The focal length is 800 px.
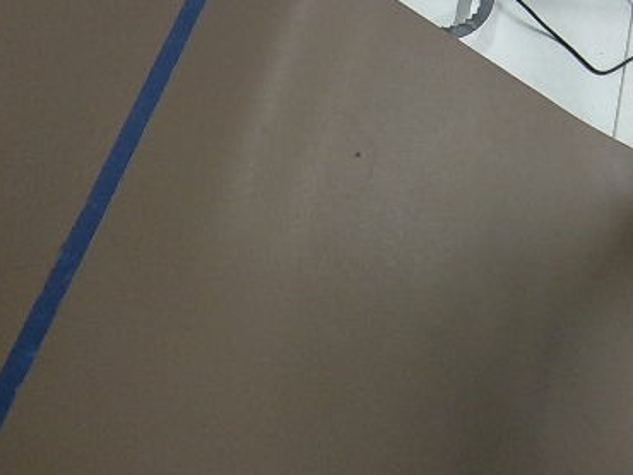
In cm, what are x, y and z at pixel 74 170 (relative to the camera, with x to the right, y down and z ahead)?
(-11.5, -3.3, 38.8)

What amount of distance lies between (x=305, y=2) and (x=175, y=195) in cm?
14.9

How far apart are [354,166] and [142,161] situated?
123mm

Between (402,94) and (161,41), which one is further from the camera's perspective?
(402,94)

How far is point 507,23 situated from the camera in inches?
27.46

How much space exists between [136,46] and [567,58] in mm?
457

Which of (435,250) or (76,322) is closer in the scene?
(76,322)

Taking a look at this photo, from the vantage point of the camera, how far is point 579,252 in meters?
0.529

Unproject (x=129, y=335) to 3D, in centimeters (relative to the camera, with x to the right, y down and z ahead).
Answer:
(-8.7, 4.6, 38.3)

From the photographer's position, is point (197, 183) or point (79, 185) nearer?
point (79, 185)

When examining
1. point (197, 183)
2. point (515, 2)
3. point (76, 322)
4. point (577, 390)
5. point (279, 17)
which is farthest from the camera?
point (515, 2)

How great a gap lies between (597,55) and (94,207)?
1.792 ft

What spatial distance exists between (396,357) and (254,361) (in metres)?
0.085

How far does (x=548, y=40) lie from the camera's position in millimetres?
718

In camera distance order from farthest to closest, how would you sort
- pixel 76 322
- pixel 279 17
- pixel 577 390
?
pixel 577 390
pixel 279 17
pixel 76 322

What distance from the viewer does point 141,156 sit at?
1.327 feet

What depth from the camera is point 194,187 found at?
0.414 m

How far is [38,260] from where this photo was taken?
373 mm

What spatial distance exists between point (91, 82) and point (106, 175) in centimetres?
4.8

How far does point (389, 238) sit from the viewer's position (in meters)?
0.462

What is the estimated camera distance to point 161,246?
1.310 ft

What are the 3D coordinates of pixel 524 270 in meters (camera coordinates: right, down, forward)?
(0.133, 0.021, 0.503)

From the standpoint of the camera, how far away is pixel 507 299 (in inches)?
19.36
